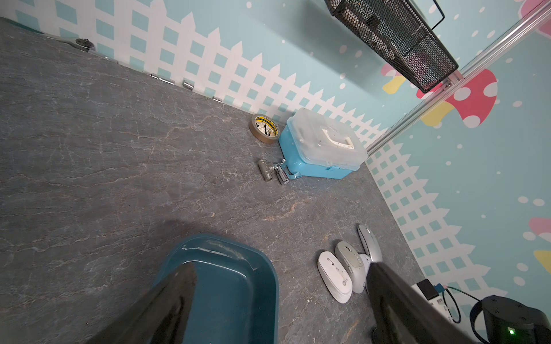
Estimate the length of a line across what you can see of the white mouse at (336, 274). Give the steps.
True span ≈ 5.4 cm
Edge pixels: (324, 282), (345, 270)
Span in pixels = √((345 − 324)² + (282 − 270)²) = 24 px
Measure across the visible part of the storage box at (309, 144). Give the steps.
True span ≈ 27.1 cm
Edge pixels: (281, 134), (360, 164)
Span in pixels = √((360 − 281)² + (164 − 134)²) = 85 px
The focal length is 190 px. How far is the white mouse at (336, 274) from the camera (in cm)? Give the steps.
Depth = focal length × true span / span in pixels = 190 × 5.4 / 24 = 42.8 cm
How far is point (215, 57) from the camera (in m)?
0.518
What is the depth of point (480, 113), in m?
0.658
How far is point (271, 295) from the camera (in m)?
0.289
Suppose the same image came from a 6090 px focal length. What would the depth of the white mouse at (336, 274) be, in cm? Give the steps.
Depth = focal length × true span / span in pixels = 6090 × 5.4 / 24 = 1370.2 cm
